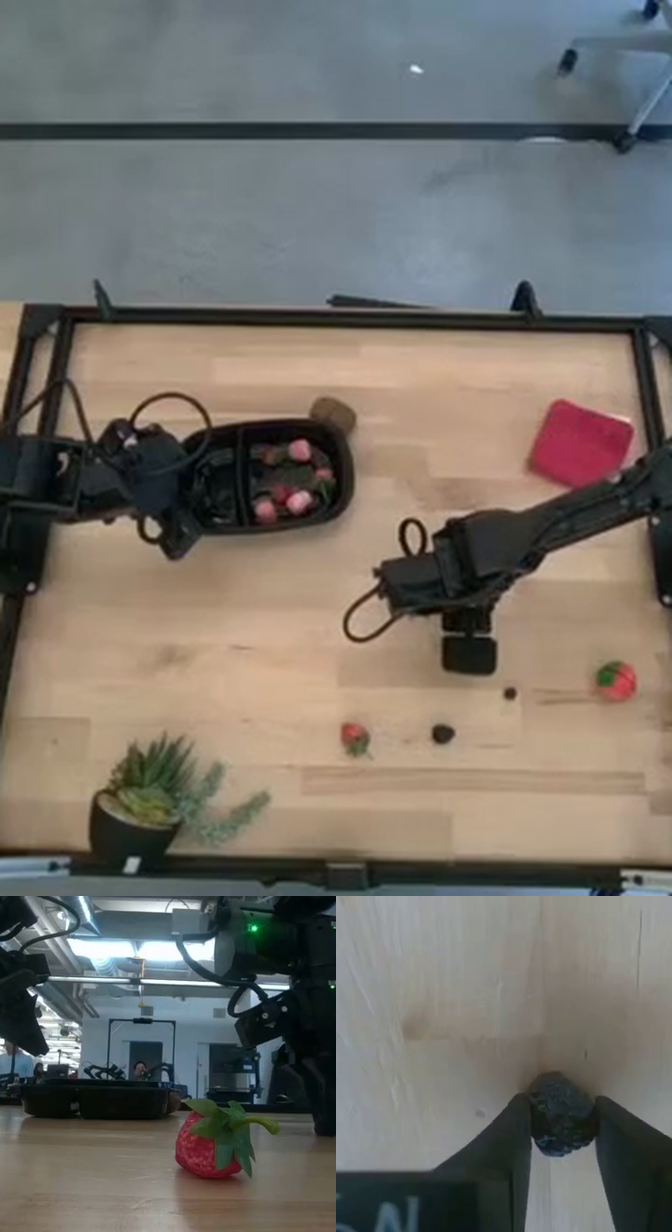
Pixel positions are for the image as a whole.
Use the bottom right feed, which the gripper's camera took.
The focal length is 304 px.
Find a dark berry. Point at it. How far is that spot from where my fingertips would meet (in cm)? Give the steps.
Where the fingertips would meet: pixel (566, 1115), depth ≈ 10.9 cm
Dark berry: pixel (562, 1123), depth ≈ 9.3 cm
Ahead = object depth − fingertip depth = 9.3 − 10.9 = -1.6 cm
Right of the fingertips ≈ -0.3 cm
Down from the fingertips ≈ 0.0 cm
Distance = √(ahead² + right² + down²) = √((-1.6)² + (-0.3)² + 0.0²) = 1.6 cm
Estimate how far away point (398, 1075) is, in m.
0.100
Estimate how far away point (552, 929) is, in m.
0.085
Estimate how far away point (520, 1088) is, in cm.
10.2
